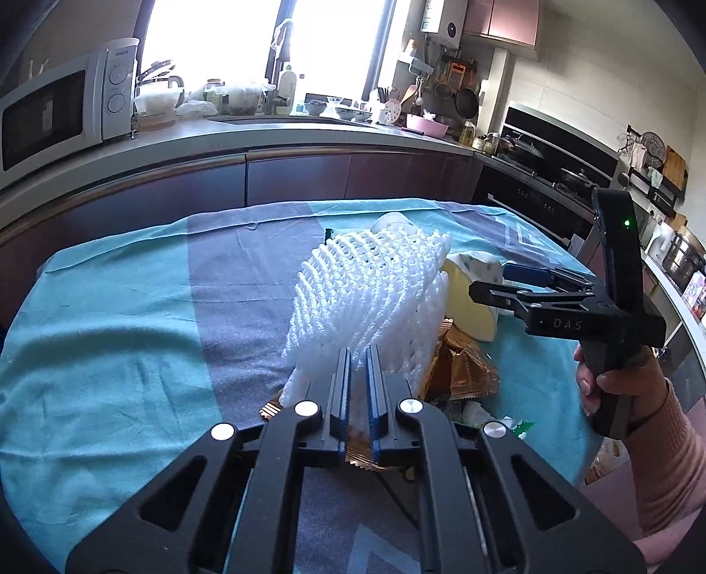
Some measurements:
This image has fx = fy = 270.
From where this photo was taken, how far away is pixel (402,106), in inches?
55.0 in

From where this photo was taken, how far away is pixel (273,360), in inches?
7.0 in

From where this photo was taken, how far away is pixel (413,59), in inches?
46.9 in

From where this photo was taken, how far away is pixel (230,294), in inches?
8.6 in

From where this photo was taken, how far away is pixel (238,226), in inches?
12.0 in

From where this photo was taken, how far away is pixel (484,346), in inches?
8.9 in

